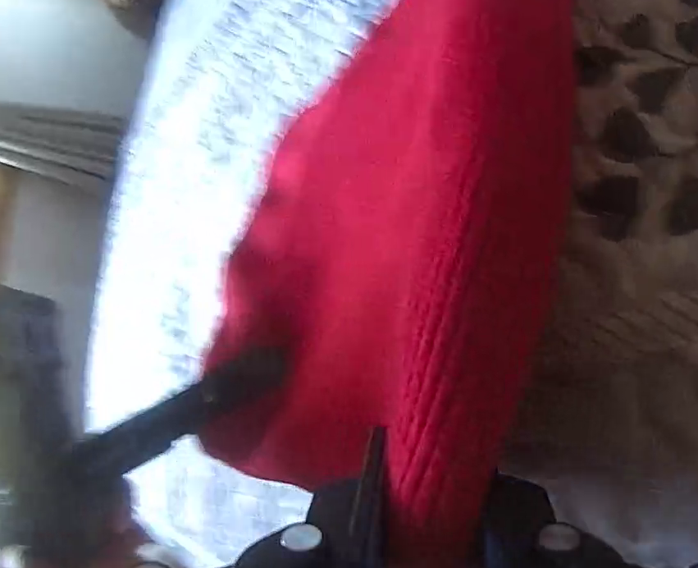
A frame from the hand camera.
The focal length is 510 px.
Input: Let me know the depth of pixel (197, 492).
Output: Approximately 45.7 centimeters.
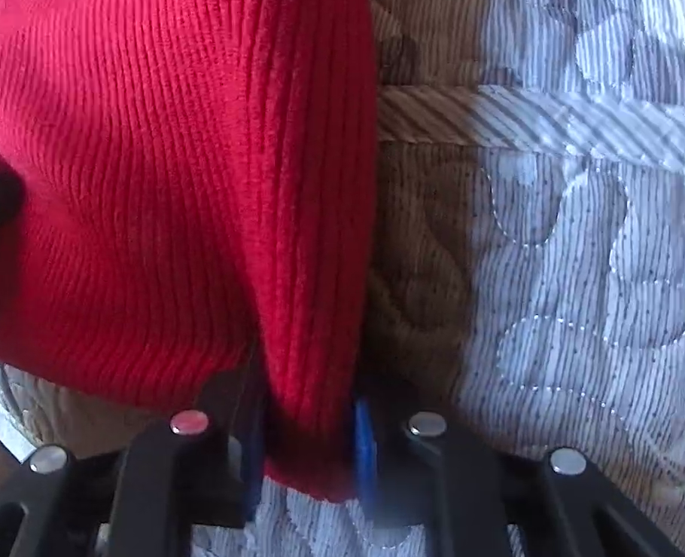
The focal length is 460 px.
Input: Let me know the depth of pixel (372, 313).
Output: Approximately 11.9 centimeters.
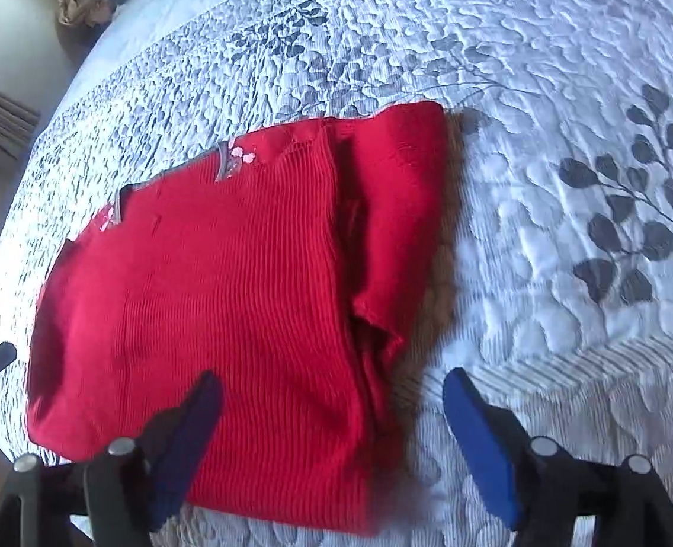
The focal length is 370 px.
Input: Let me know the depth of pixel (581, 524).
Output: Approximately 11.4 centimeters.
